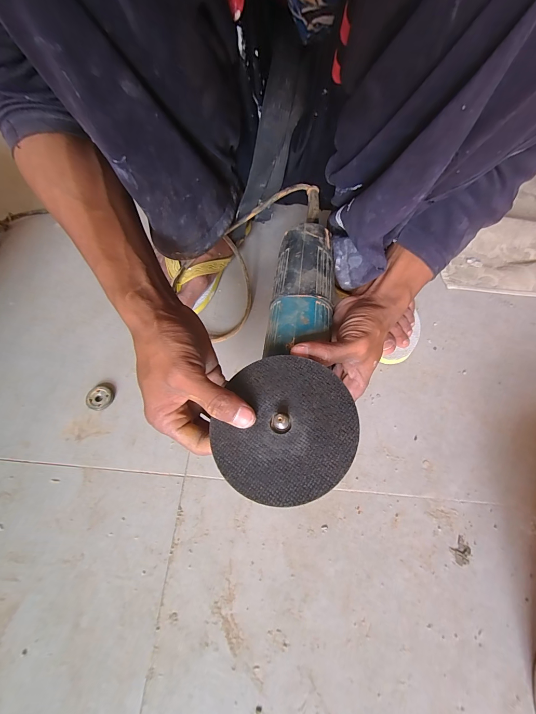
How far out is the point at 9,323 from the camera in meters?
0.405

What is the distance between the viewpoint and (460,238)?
0.862 ft

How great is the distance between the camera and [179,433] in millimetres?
217

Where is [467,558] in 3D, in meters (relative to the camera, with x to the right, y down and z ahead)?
(0.214, 0.216, 0.317)

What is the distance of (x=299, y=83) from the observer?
0.259 meters

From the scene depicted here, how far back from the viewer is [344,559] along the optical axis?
311 millimetres

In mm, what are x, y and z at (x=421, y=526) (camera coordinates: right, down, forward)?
(171, 189, 329)

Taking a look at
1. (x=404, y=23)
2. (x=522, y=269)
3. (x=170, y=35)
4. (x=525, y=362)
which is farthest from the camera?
(x=522, y=269)

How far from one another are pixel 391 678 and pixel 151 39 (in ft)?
1.696

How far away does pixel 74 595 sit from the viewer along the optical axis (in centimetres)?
28.6

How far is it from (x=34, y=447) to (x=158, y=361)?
0.260 metres

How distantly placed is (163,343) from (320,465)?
0.132 metres

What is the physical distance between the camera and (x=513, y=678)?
281mm

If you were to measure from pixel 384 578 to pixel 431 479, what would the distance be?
121mm

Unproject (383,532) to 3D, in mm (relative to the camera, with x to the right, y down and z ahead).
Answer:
(127, 193, 324)

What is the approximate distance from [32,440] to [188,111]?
0.372 meters

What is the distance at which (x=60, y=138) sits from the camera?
0.240 m

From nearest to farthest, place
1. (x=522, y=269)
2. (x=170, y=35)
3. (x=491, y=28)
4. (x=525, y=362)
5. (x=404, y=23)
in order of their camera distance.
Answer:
(x=491, y=28) → (x=404, y=23) → (x=170, y=35) → (x=525, y=362) → (x=522, y=269)

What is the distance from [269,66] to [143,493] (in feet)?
1.385

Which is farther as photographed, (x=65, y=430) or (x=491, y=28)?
(x=65, y=430)

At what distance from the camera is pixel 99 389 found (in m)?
0.365

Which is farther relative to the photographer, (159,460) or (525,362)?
(525,362)

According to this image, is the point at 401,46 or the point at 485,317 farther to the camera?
the point at 485,317
